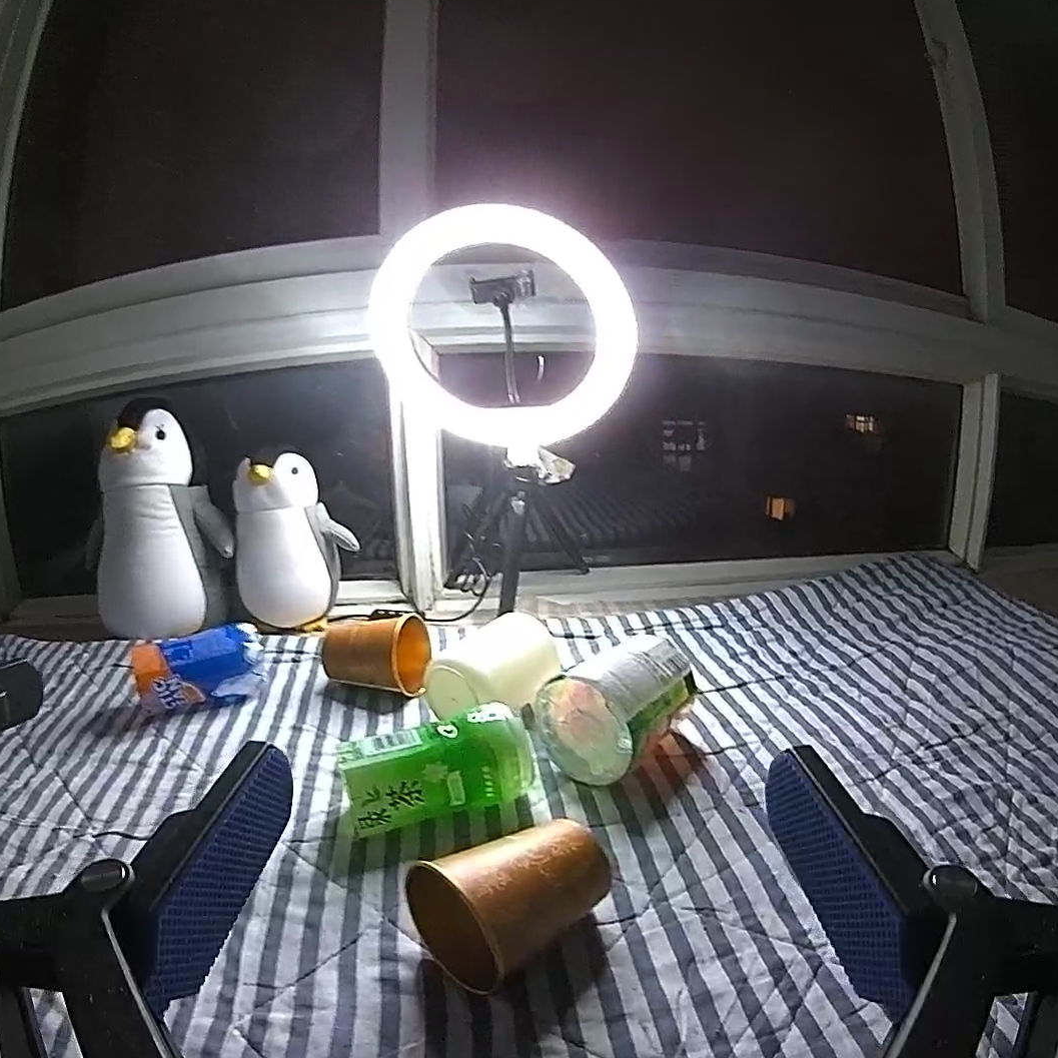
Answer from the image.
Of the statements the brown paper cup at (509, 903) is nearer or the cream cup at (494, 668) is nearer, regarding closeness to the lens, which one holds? The brown paper cup is nearer.
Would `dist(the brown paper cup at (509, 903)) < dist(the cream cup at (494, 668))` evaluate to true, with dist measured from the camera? Yes.
